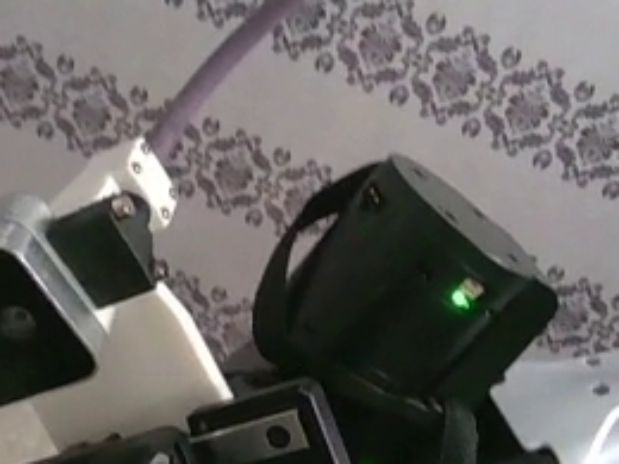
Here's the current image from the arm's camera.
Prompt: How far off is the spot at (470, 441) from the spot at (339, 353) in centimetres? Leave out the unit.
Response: 5.6

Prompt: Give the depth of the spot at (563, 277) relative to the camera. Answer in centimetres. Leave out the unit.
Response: 77.5

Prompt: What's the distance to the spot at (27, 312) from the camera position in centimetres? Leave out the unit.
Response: 20.5

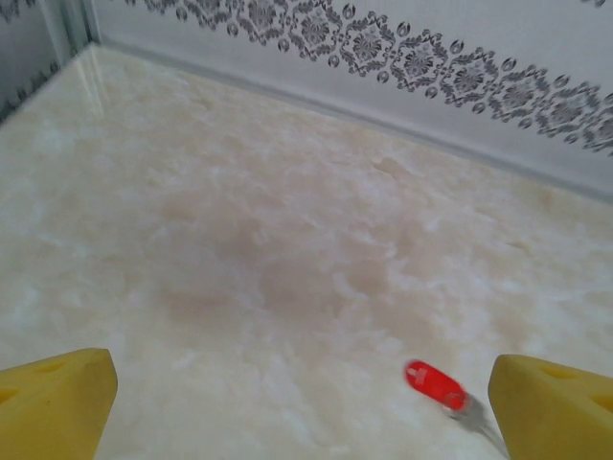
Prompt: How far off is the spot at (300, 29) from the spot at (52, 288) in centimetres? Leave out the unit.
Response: 34.8

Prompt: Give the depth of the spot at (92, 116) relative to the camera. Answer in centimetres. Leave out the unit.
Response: 36.6

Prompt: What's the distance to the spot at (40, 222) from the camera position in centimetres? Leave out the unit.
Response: 29.2

